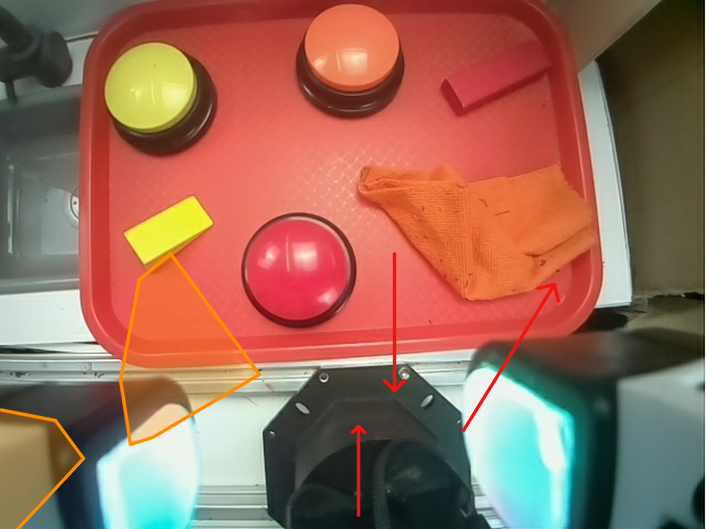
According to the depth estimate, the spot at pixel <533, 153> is 12 inches from the camera.
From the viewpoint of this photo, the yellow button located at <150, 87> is 10 inches away.
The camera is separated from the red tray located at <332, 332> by 12 inches.
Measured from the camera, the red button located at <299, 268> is 10 inches away.
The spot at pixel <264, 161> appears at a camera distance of 12 inches.
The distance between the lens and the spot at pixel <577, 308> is 12 inches.
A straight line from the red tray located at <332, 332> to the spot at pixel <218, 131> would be 8 inches long.
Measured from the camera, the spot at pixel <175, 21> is 12 inches away.
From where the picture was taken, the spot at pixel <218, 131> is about 12 inches away.
